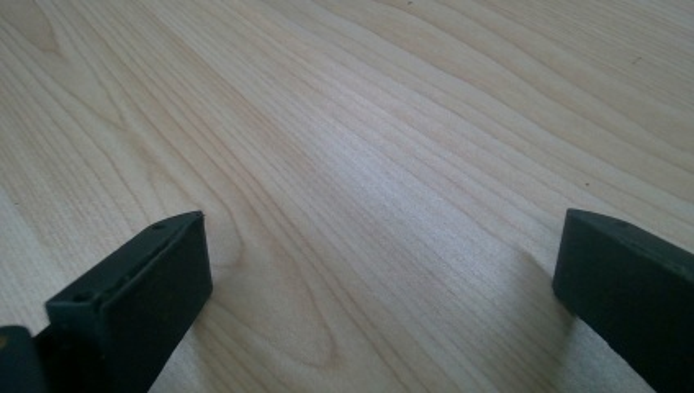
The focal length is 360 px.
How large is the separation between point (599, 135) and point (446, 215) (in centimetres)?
6.2

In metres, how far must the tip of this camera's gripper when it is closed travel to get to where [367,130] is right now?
0.030

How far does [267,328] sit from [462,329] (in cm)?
5.1

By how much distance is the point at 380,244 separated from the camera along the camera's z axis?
0.102m

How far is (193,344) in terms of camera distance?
8.4 cm

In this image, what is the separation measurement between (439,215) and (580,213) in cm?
3.7

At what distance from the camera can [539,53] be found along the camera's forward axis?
0.445ft

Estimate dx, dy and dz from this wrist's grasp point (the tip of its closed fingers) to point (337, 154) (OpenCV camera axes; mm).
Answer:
(-12, -20, 3)

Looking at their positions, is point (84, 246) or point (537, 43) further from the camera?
point (537, 43)

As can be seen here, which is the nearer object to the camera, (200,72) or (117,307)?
(117,307)

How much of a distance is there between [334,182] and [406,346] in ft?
0.167

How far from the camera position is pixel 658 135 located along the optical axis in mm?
118

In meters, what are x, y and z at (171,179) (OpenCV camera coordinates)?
(-0.055, -0.005, 0.112)

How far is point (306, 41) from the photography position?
0.453 ft

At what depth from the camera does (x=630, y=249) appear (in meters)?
0.063

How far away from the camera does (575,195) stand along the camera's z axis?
0.357 feet

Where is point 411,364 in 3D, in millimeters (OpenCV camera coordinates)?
(16, 42, 89)

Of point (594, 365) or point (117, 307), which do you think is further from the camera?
point (594, 365)

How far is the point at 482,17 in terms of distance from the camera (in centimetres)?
14.5

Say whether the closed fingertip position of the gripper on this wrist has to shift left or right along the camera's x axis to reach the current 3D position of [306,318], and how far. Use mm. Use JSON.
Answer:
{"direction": "left", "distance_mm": 19}

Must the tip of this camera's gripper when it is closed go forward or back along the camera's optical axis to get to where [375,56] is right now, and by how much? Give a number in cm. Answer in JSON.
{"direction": "forward", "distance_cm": 2.2}

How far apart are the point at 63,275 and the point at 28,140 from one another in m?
0.053

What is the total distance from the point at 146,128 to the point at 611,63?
171mm

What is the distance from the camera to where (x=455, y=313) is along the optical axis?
94mm

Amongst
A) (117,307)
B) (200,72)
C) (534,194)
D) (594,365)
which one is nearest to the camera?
(117,307)

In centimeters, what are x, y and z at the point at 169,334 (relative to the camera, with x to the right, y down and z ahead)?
(-3.4, 2.7, 6.8)

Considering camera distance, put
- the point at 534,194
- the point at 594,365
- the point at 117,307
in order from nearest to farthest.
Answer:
the point at 117,307 < the point at 594,365 < the point at 534,194
